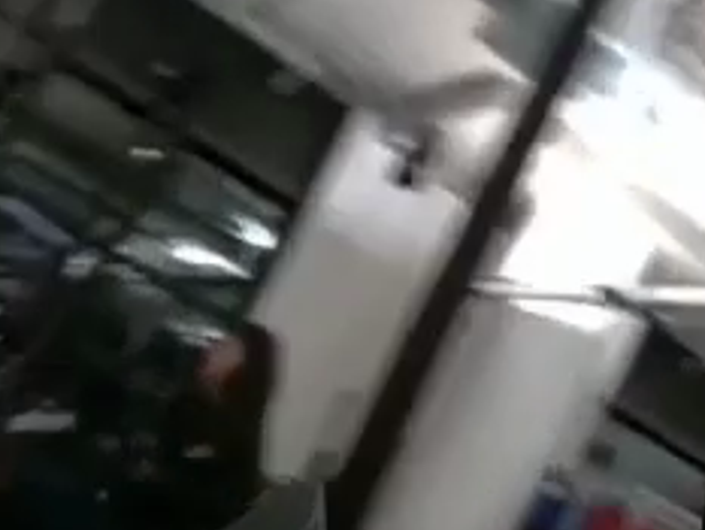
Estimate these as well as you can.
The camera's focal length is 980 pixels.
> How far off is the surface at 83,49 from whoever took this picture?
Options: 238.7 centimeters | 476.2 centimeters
476.2 centimeters
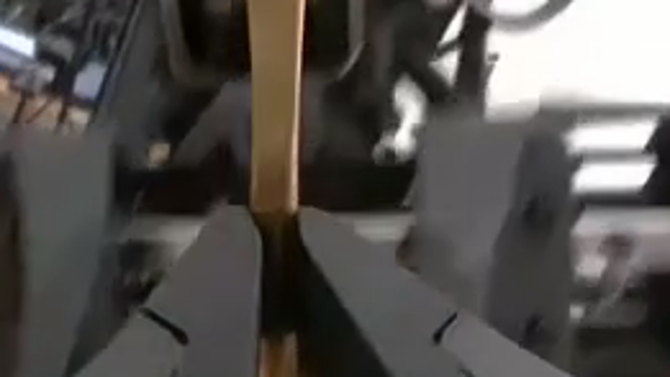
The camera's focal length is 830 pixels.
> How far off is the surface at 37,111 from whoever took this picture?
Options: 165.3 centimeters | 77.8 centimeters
165.3 centimeters
